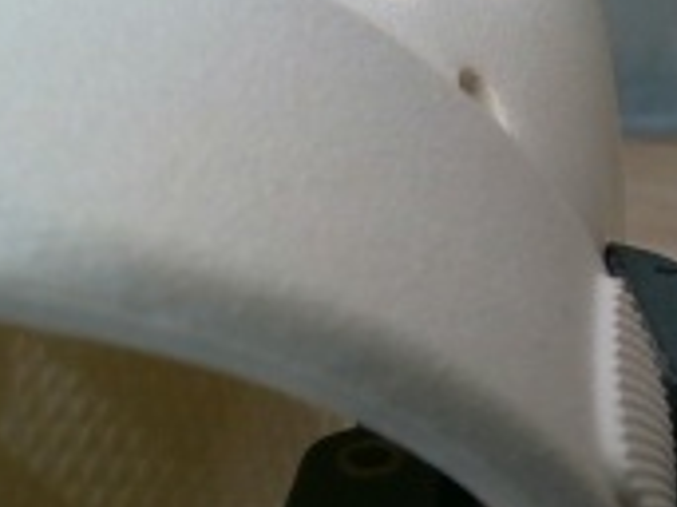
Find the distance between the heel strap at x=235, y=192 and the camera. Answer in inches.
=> 2.3 in
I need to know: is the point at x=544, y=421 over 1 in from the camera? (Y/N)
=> Y
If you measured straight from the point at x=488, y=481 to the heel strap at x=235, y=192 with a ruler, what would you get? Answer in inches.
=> 1.1 in
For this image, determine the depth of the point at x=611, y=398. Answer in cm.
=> 6.9 cm
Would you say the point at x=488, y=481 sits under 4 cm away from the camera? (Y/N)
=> N
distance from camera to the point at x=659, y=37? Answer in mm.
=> 377 mm
